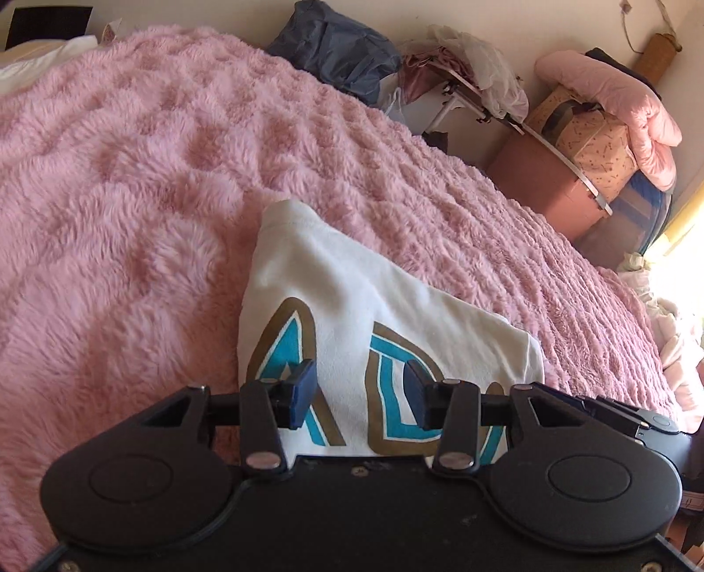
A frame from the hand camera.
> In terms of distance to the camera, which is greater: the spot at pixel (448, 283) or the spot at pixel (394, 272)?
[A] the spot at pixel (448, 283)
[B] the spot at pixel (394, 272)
[A] the spot at pixel (448, 283)
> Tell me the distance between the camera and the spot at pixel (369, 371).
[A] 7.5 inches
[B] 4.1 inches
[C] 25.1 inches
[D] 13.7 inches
[A] 7.5 inches
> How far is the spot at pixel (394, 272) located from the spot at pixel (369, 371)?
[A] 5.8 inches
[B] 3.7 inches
[B] 3.7 inches
